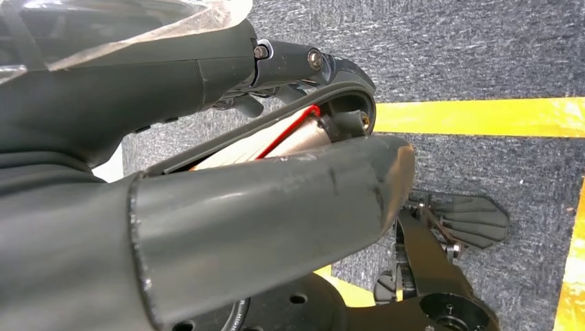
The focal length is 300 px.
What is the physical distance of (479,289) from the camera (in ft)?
2.087
